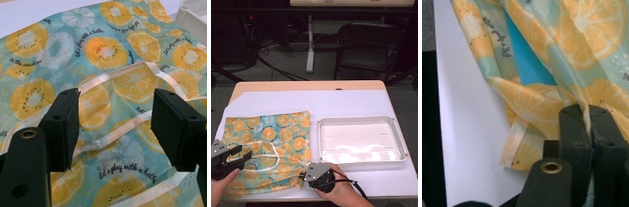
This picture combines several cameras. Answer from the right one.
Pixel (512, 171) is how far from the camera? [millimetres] It's about 140mm away.
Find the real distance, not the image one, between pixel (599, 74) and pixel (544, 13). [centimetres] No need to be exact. They're about 5cm apart.
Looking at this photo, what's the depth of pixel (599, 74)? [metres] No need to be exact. Close to 0.10m.
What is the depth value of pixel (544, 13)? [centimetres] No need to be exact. Its depth is about 14cm.
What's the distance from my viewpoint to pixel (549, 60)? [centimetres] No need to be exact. That's 11cm.
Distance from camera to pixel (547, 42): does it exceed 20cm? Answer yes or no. No.
